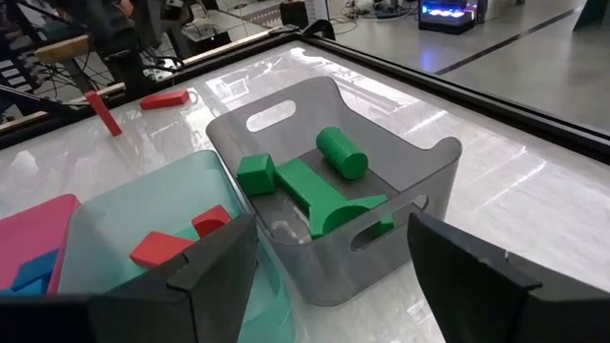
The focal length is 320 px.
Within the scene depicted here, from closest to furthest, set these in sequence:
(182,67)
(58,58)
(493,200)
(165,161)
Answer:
(493,200)
(165,161)
(182,67)
(58,58)

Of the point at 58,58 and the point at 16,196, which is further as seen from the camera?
the point at 58,58

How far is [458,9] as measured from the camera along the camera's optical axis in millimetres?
2575

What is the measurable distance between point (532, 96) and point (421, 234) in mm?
2016

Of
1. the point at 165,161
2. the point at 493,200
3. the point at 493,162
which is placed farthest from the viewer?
the point at 165,161

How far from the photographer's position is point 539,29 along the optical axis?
2298mm

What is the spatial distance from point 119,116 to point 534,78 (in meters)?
2.116

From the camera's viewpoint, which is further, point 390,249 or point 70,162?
point 70,162

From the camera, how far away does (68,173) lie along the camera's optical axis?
1.538 feet

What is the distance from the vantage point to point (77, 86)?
1.698 meters

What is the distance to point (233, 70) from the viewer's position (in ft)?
2.217

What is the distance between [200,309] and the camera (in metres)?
0.060

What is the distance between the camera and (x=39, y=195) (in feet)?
1.434

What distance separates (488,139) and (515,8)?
10.706 feet

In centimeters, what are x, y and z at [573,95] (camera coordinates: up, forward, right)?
(38.5, 160.6, 136.8)

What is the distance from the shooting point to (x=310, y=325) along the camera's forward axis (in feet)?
0.702

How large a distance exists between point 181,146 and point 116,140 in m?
0.154

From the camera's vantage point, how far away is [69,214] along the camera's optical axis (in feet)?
0.936

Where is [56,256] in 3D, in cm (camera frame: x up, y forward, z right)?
(-6.7, 25.4, -19.8)

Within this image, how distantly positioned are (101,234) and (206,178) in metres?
0.101

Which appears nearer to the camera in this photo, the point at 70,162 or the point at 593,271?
the point at 593,271

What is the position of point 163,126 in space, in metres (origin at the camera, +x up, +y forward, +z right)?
(0.075, 0.528, -0.234)
